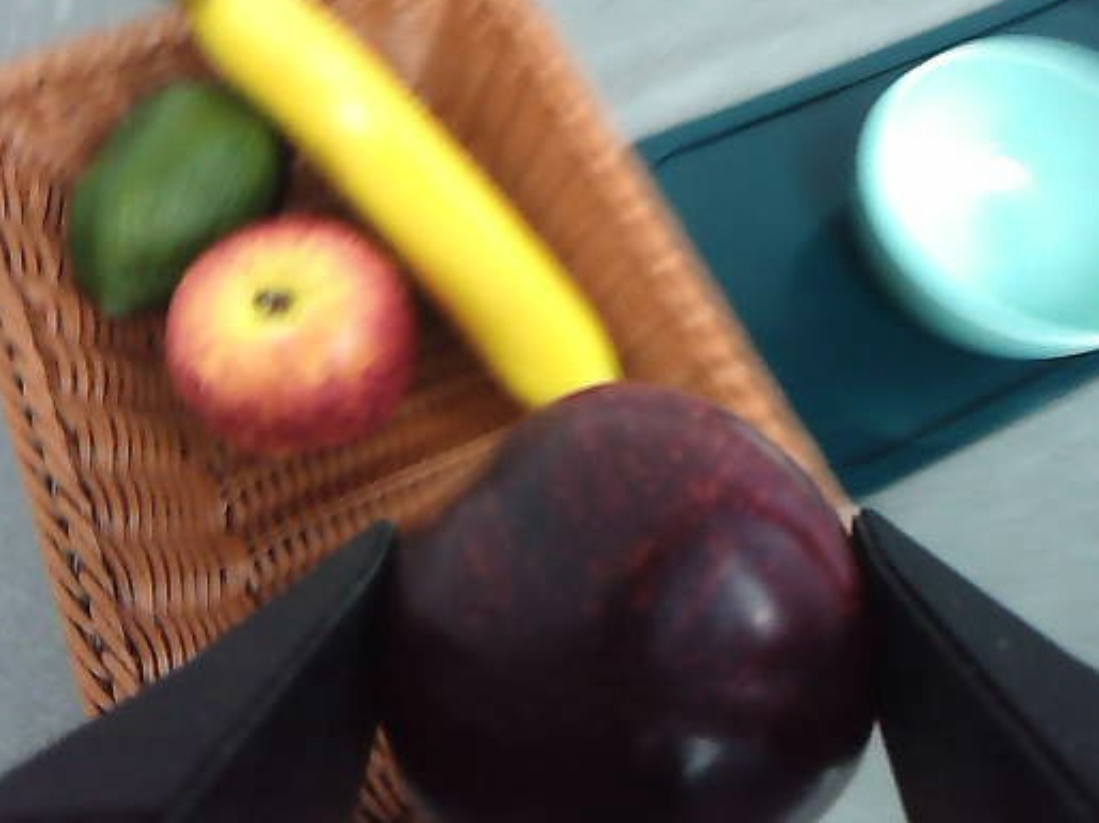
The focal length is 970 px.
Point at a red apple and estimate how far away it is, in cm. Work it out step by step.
Location: (291, 330)
Edges: (268, 221), (311, 447)
Size in the image = √((311 − 268)² + (447 − 221)²) = 230 px
Real size ≈ 6.7 cm
Distance from the camera = focal length × real size / size in the image = 970 × 6.7 / 230 = 28.3 cm
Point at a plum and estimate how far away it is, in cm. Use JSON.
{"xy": [631, 612], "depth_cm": 8.9}
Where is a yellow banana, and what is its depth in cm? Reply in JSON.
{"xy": [390, 161], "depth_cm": 31.0}
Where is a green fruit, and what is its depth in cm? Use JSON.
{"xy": [167, 184], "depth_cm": 29.7}
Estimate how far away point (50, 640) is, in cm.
30.3
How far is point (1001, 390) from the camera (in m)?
0.36
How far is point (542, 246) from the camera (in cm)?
35.0
